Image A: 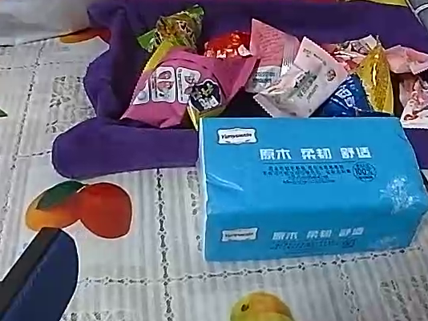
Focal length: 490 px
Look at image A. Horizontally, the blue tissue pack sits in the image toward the right.
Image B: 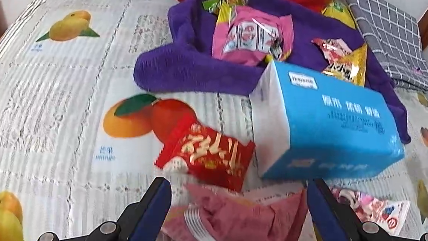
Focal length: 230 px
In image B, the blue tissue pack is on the right.
